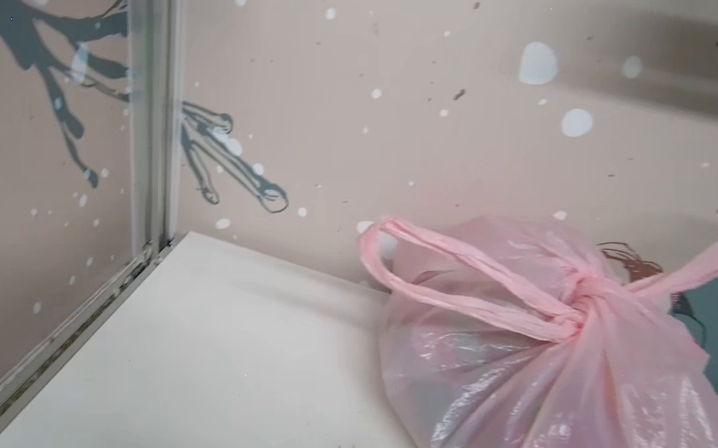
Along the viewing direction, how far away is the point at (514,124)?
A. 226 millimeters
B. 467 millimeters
B.
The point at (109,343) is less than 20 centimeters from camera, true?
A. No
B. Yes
A.
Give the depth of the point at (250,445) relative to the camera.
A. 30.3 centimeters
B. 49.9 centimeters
A.
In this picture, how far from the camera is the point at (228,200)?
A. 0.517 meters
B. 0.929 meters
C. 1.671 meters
A.
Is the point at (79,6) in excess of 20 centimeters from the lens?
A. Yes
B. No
A.
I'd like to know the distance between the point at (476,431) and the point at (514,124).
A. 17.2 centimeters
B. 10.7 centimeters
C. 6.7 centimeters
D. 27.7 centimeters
D.
